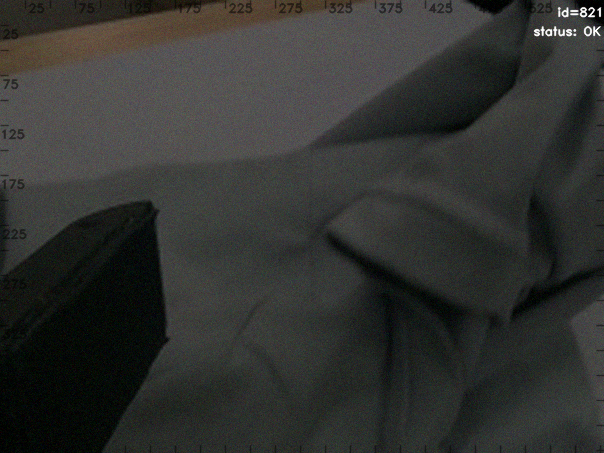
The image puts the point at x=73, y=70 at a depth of 16.9 inches.
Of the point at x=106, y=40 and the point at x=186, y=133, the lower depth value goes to the point at x=186, y=133.
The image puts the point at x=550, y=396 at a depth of 9.0 inches.
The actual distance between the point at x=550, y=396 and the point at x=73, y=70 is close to 14.6 inches.
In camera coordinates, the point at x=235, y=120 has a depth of 15.9 inches.
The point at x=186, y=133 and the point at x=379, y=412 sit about 9.4 inches from each other.
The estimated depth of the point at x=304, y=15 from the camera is 21.7 inches.
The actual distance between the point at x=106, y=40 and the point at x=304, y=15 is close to 7.0 inches.
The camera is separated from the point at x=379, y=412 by 8.1 inches.
